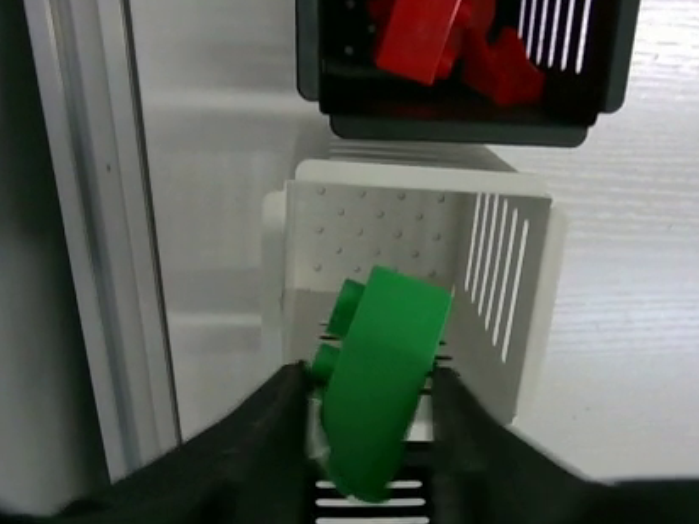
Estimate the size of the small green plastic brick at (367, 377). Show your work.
Real size ~ 4.6 cm
Opposite edges: (333, 481), (402, 275)
Size in pixels = sqrt((402 - 333)**2 + (481 - 275)**2) = 217 px
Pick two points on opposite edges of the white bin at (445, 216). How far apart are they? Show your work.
Real size ~ 8.6 cm
Opposite edges: (263, 221), (553, 301)
Size in pixels = sqrt((553 - 263)**2 + (301 - 221)**2) = 301 px
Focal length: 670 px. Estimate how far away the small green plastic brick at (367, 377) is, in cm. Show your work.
Depth = focal length * real size / size in pixels = 670 * 4.6 / 217 = 14.2 cm
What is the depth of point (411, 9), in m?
0.20
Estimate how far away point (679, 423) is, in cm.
34.9
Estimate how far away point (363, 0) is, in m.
0.25
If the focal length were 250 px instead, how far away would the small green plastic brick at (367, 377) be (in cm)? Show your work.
Depth = focal length * real size / size in pixels = 250 * 4.6 / 217 = 5.3 cm
